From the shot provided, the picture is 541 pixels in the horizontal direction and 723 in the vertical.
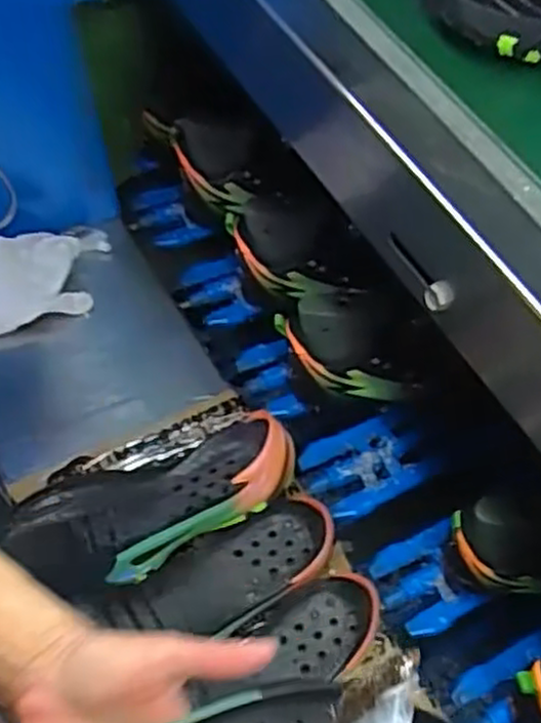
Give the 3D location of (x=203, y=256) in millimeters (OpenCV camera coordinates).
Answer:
(-78, -120, 954)

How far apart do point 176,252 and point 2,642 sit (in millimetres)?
650

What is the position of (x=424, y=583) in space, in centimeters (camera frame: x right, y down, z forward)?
(14.8, 21.4, 68.9)

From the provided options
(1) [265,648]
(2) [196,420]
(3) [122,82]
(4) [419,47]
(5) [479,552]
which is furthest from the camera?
(3) [122,82]

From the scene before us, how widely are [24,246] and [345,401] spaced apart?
14.94 inches

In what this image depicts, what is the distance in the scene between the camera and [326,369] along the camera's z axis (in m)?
0.766

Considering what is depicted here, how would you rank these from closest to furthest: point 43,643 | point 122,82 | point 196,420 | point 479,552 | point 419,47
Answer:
point 43,643
point 419,47
point 479,552
point 196,420
point 122,82

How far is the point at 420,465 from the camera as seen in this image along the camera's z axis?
0.786 metres

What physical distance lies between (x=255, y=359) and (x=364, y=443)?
0.157 meters

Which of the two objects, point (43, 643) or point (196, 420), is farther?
point (196, 420)

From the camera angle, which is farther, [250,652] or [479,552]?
[479,552]

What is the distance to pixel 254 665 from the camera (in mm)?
339

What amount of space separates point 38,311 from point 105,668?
0.546 m

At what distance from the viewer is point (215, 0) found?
729mm

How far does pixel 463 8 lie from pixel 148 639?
1.275ft

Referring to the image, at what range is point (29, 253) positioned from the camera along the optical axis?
852mm

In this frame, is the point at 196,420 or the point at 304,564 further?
the point at 196,420

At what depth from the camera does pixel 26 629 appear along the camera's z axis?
378mm

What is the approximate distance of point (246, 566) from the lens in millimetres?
653

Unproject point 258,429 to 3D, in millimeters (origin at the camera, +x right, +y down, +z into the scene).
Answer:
(-10, 64, 683)

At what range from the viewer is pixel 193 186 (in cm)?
93.1

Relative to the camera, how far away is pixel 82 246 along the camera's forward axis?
89.2 centimetres

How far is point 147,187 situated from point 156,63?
0.561 ft
